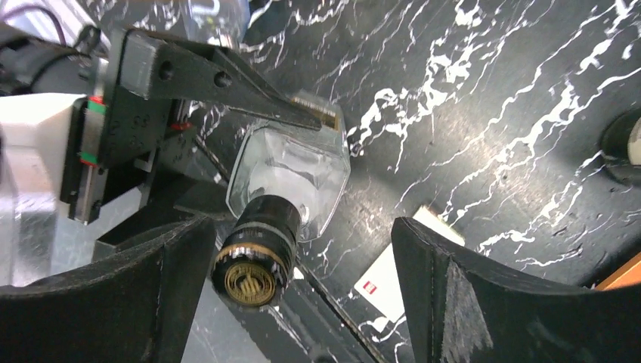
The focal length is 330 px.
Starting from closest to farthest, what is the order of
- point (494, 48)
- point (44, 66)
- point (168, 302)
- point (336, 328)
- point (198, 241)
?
point (168, 302) < point (198, 241) < point (44, 66) < point (494, 48) < point (336, 328)

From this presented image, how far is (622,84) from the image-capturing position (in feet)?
0.95

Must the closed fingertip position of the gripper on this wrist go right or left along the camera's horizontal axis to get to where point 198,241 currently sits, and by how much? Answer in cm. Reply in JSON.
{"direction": "left", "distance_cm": 4.1}

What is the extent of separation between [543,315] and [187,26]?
1.498 ft

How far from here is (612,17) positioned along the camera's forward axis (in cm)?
29.0

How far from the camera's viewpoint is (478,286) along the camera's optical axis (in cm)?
7.4

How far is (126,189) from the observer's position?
18.6 cm

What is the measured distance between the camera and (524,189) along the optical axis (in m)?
0.32

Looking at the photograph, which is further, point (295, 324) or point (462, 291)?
point (295, 324)

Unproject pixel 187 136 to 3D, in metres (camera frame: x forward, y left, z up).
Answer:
(0.224, 0.091, 0.033)

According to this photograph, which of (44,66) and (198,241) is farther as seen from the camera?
(44,66)

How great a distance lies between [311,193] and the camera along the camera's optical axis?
0.18 metres

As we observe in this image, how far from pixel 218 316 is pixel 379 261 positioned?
0.25 metres

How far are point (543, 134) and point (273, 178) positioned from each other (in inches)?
11.01

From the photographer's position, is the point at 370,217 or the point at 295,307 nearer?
the point at 370,217

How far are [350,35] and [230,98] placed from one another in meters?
0.25

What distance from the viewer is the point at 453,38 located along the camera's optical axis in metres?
0.34

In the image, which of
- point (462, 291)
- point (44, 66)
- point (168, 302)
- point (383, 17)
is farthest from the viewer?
point (383, 17)

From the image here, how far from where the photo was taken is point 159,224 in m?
0.18

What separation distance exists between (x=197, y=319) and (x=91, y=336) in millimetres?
444

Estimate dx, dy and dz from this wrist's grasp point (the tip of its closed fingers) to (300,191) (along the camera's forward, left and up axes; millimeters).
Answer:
(28, 3, 14)

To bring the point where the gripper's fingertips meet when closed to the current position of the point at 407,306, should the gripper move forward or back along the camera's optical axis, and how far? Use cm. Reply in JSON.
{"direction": "back", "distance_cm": 2.0}

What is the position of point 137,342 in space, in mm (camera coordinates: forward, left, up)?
(86, 49, -42)

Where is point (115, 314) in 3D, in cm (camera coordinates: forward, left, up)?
(7.6, 4.8, -3.1)

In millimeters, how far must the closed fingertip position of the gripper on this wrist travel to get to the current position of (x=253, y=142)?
60

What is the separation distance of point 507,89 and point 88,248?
2.095 ft

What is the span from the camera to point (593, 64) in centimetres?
29.6
